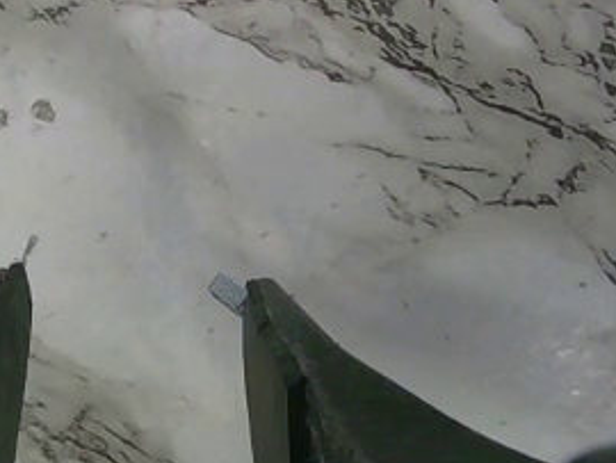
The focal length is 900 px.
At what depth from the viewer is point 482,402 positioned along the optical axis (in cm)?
19.1

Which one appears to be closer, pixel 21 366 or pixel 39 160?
pixel 21 366

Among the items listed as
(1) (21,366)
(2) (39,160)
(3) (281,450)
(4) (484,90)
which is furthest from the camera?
(2) (39,160)

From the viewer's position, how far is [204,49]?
181mm

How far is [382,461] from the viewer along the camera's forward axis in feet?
0.250

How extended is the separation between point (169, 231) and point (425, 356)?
0.060 m

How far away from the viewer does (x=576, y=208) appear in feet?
0.573

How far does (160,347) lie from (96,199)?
0.122ft

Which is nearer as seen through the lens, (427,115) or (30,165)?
(427,115)

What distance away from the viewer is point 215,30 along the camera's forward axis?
0.589 feet

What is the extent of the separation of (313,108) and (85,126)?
0.051 meters

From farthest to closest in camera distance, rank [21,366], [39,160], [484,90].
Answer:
[39,160] → [484,90] → [21,366]

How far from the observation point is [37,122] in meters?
0.195

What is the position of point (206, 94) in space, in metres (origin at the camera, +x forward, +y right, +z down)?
(0.184, -0.021, -0.028)

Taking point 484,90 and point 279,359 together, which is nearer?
point 279,359

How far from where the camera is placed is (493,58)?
6.69 inches

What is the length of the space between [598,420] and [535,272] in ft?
0.106

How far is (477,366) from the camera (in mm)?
189

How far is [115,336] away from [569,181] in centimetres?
10.4

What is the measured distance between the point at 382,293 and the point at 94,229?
0.214 ft

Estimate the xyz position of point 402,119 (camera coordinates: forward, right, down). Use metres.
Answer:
(0.177, 0.018, -0.022)

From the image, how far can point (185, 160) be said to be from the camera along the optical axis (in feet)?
0.622

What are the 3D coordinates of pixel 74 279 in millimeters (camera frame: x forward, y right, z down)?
(205, -55, 11)
